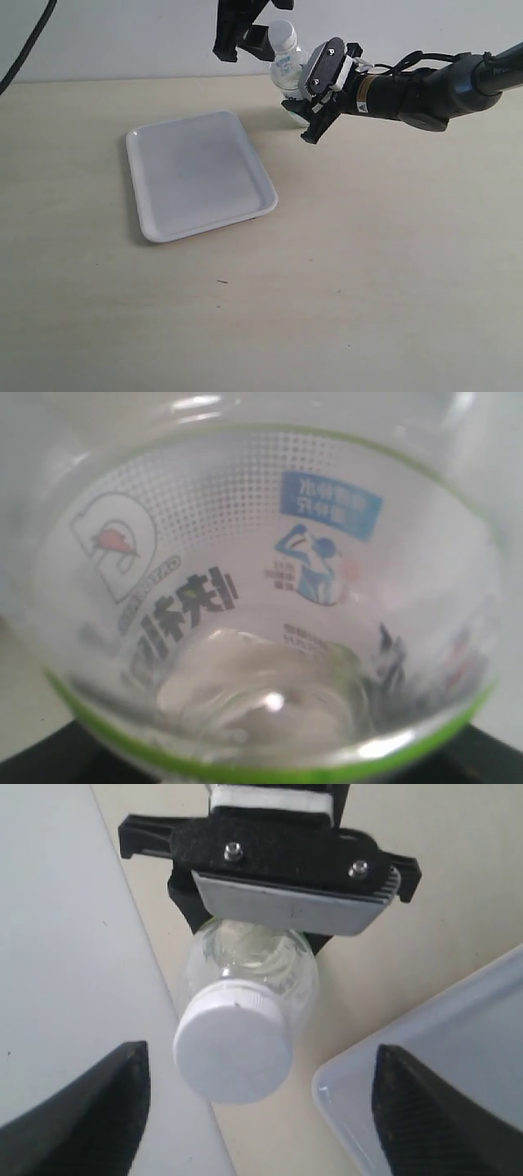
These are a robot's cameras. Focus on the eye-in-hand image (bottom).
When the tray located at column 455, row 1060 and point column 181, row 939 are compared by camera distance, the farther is point column 181, row 939.
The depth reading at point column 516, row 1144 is 2.9 inches.
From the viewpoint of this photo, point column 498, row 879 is 10.5 inches away.
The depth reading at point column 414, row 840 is 11.4 inches.
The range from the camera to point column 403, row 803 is 11.4 inches.
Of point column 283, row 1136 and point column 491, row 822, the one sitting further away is point column 283, row 1136.
